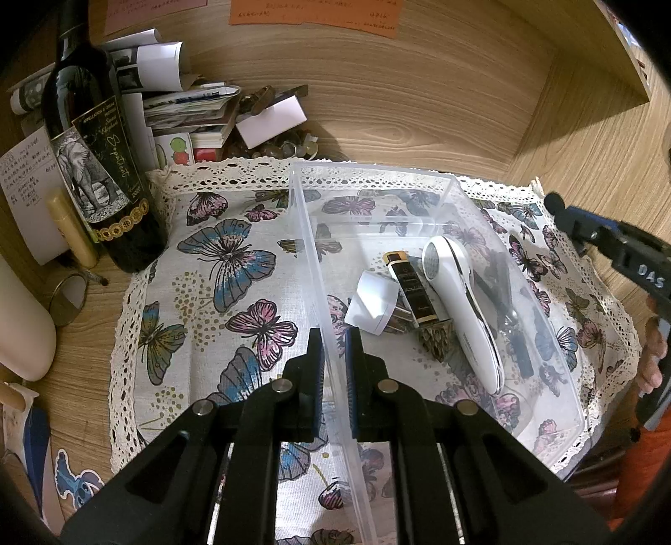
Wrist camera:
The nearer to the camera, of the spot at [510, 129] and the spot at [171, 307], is the spot at [171, 307].
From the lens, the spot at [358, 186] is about 22.2 cm away.
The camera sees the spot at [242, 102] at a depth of 22.9 cm.
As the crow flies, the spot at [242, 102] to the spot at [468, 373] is 35.2 cm.
